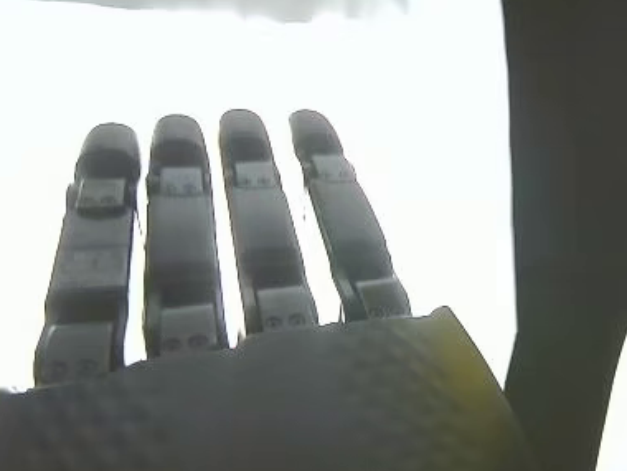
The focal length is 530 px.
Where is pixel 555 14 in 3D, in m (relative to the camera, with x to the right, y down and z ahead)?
(0.311, -0.288, 0.674)

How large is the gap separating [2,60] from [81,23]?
0.196 feet

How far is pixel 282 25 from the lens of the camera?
1.638ft

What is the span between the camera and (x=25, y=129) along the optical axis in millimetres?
408

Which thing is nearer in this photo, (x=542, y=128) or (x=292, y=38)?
(x=292, y=38)

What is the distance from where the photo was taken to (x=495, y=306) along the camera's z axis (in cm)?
64.4

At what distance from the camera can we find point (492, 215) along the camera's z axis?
62.4cm

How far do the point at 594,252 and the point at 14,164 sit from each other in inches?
26.85

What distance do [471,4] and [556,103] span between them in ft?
0.670

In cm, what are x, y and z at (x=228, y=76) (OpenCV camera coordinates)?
(-7.0, -13.3, 48.0)

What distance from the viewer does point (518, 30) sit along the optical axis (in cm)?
64.3

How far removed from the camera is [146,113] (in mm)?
448

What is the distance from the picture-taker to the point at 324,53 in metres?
0.523

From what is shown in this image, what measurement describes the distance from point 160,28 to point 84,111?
8.8cm

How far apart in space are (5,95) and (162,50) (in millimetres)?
116

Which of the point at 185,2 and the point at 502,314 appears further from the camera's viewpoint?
the point at 502,314

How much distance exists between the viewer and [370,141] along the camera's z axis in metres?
0.557

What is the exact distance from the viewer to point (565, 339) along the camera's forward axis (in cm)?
72.5

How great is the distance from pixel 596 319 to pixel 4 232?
709 mm

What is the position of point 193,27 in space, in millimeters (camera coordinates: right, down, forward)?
(-94, -165, 460)
